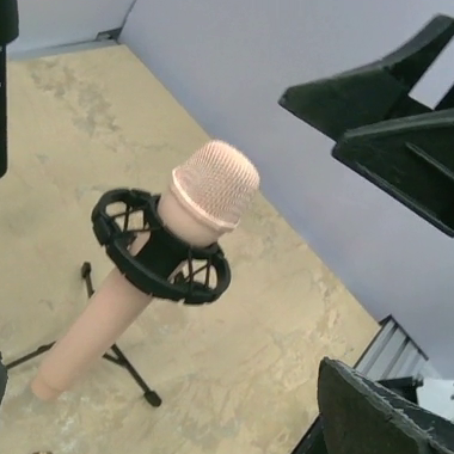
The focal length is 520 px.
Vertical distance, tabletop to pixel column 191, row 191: 35 centimetres
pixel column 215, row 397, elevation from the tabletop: 0 centimetres
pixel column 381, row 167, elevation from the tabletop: 42 centimetres
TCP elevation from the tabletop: 41 centimetres
